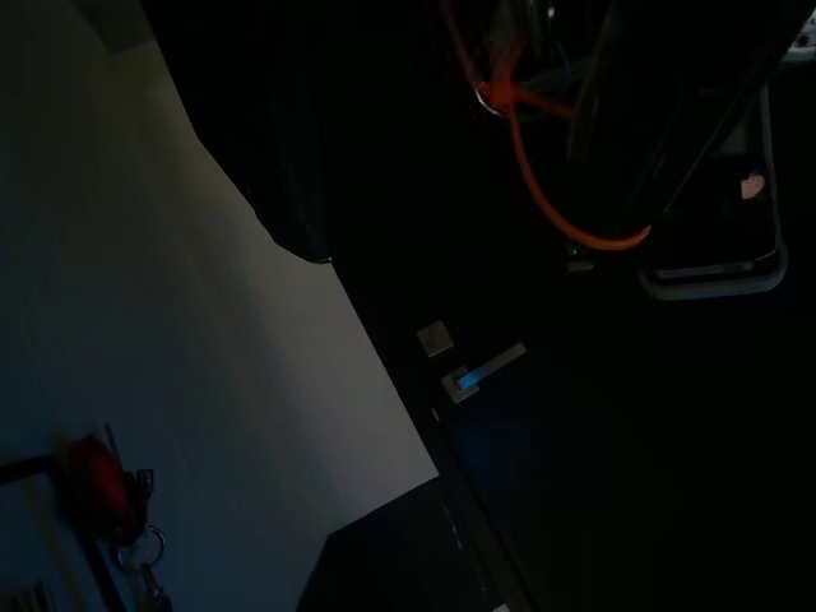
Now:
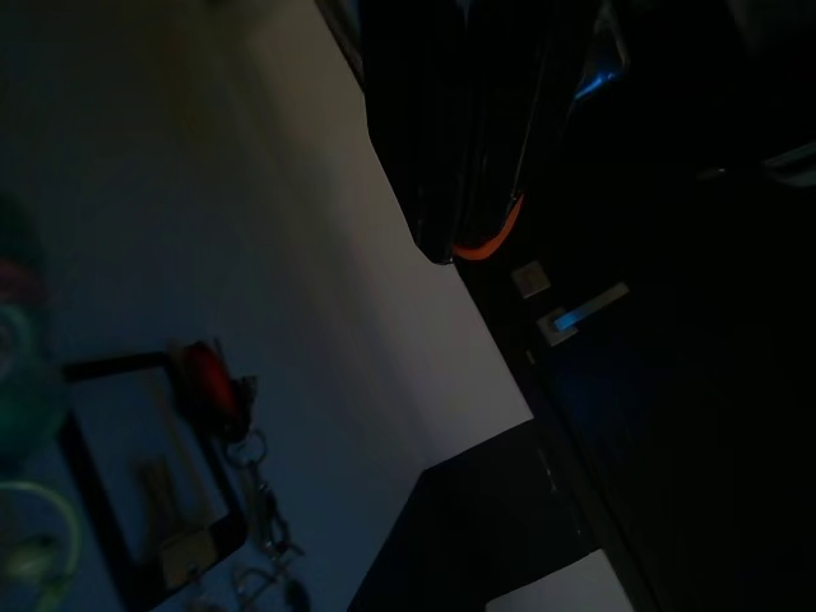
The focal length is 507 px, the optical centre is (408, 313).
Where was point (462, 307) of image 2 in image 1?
[369, 366]
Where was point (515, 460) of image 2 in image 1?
[422, 519]
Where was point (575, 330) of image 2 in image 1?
[477, 388]
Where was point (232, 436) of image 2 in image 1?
[124, 539]
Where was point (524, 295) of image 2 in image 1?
[429, 354]
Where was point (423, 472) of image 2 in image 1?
[330, 536]
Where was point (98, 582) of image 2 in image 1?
out of view
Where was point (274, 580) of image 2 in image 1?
out of view
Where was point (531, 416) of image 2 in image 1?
[436, 473]
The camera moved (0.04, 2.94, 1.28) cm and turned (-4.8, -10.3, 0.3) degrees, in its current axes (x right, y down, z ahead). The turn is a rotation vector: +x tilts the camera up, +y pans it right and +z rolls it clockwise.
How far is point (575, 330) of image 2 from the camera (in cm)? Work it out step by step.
Match in image 1: (477, 388)
Lens distortion: small
Without the rotation = (477, 388) rotated by (4.8, 10.3, -0.3) degrees = (572, 347)
Shift in y = 347 - 330 = 17 px
Pixels from centre = 347 - 313 = 34 px
Depth = (focal length * move down - pixels from centre * move ahead) / shift = (507 * 2.94 - 34 * 1.28) / 17 = (1490.58 - 43.52) / 17 = 1447.06 / 17 = 85.1 cm
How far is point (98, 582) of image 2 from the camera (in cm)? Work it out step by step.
Match in image 1: out of view, so can't triangulate
Estimated depth ≈ 19.1 cm
